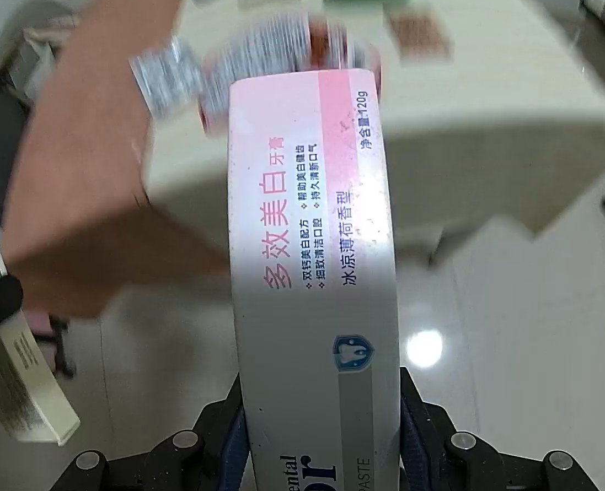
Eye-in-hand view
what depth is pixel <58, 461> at approximately 85.6 centimeters
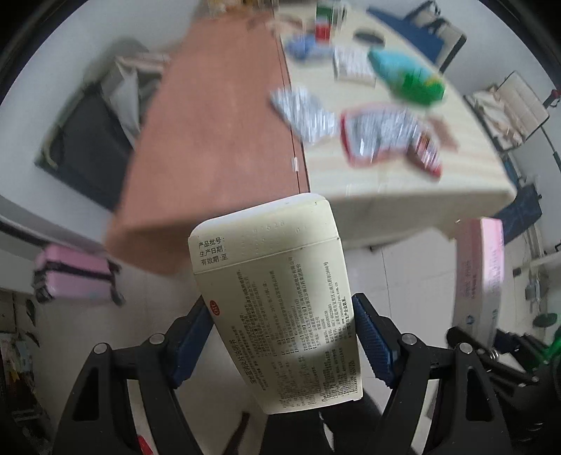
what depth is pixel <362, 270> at approximately 84.0 centimeters
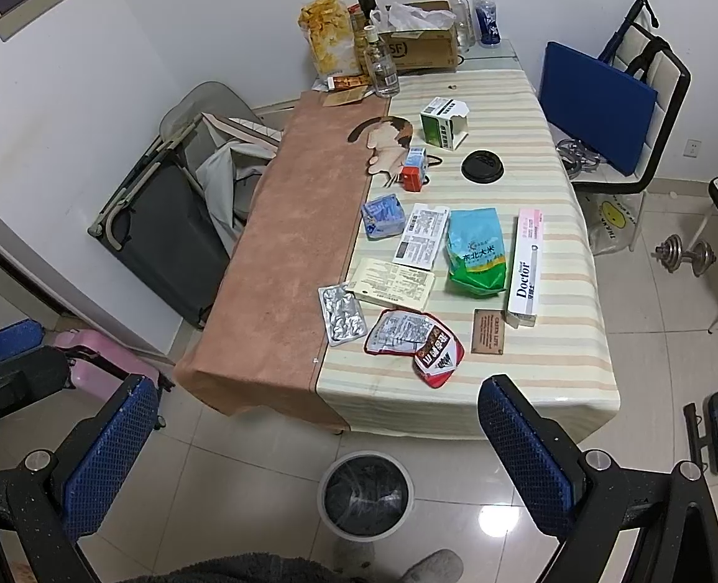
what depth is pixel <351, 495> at approximately 95.3 centimeters
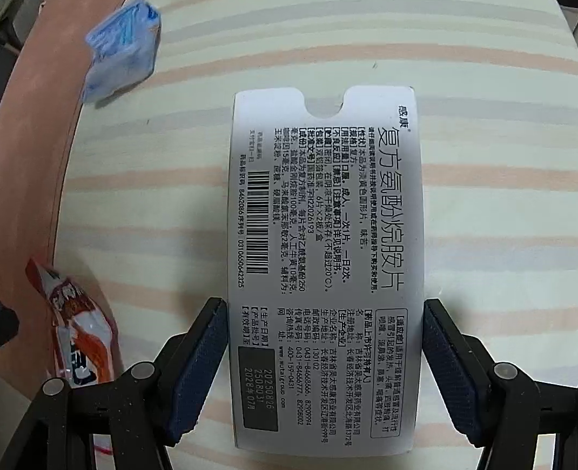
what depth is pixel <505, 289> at approximately 14.0 centimeters
